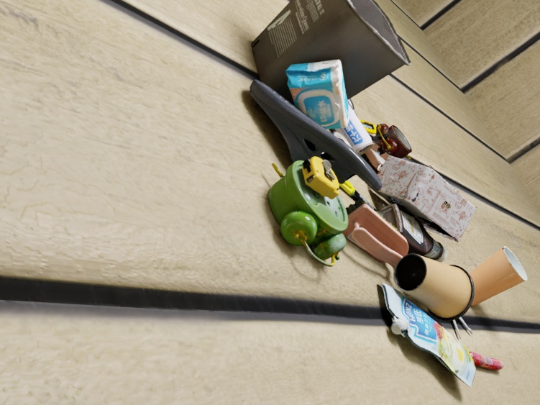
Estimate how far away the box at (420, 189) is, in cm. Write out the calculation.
Opposite edges: (365, 155), (469, 223)
Actual span parallel to the image plane ≈ 24.9 cm
Span in pixels = √((469 − 365)² + (223 − 155)²) = 124 px
Focal length ≈ 660 px
Depth = focal length × actual span / span in pixels = 660 × 24.9 / 124 = 132.5 cm
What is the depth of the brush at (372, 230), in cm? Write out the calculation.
Opposite edges: (350, 206), (406, 255)
Actual span parallel to the image plane ≈ 11.7 cm
Span in pixels = √((406 − 350)² + (255 − 206)²) = 74 px
Depth = focal length × actual span / span in pixels = 660 × 11.7 / 74 = 104.4 cm
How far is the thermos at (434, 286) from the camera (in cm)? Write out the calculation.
Opposite edges: (394, 275), (473, 298)
Actual span parallel to the image plane ≈ 13.2 cm
Span in pixels = √((473 − 394)² + (298 − 275)²) = 82 px
Depth = focal length × actual span / span in pixels = 660 × 13.2 / 82 = 106.2 cm
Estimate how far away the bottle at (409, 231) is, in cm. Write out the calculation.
Opposite edges: (387, 204), (442, 260)
Actual span parallel to the image plane ≈ 14.6 cm
Span in pixels = √((442 − 387)² + (260 − 204)²) = 78 px
Depth = focal length × actual span / span in pixels = 660 × 14.6 / 78 = 123.5 cm
